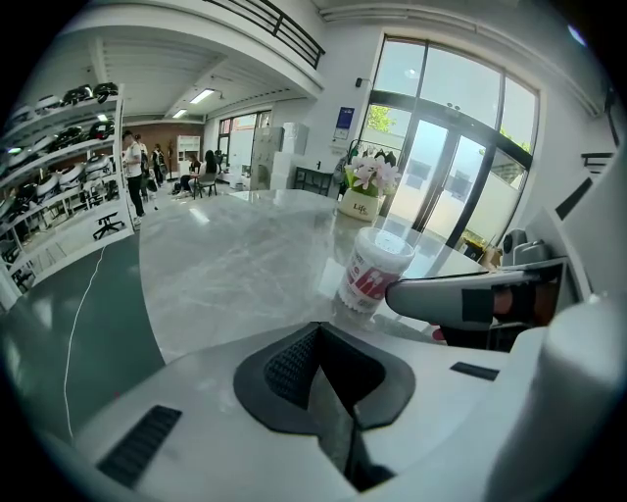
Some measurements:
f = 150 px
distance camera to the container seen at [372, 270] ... 0.123 metres
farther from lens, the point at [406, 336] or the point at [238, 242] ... The point at [238, 242]
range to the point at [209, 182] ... 2.675 metres
